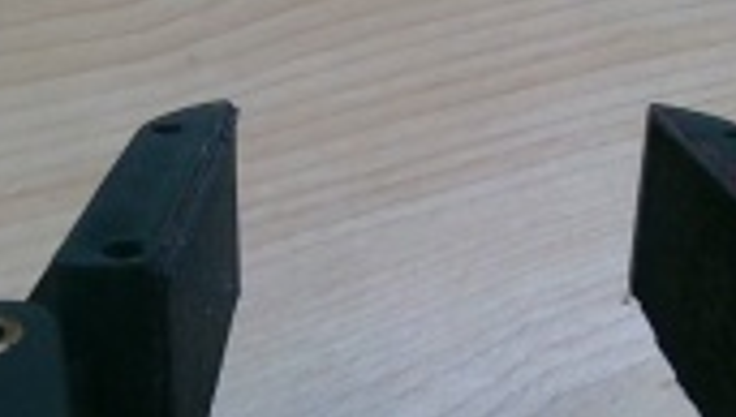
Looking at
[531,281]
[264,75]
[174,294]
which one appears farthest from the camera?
[264,75]

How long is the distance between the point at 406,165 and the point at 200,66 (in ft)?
0.16

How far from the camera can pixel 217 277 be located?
0.292 ft

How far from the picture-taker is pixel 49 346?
67 millimetres

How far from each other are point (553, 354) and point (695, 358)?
0.218 ft

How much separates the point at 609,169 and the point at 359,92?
0.05 m

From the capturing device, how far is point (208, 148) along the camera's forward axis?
0.09 metres

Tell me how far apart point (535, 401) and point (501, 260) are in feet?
0.09

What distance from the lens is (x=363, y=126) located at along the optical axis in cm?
18.6

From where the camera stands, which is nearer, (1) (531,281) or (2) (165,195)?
(2) (165,195)

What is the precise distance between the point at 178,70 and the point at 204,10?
21mm

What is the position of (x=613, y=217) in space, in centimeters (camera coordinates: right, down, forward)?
(4.6, 0.1, 17.7)

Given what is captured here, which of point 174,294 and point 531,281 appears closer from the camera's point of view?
point 174,294

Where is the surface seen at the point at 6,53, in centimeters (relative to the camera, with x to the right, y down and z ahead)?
(-7.5, -3.2, 19.0)

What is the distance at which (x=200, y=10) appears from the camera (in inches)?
8.05

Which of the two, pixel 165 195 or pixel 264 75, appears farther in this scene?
pixel 264 75

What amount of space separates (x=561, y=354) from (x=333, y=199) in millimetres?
49

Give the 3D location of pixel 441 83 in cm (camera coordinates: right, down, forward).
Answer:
(1.5, -2.6, 19.6)

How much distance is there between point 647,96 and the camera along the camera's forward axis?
19.9cm

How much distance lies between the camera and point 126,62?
0.19m

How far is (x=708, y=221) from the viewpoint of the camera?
0.285 ft

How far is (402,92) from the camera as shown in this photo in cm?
19.3

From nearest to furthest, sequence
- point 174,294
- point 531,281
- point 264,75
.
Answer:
1. point 174,294
2. point 531,281
3. point 264,75
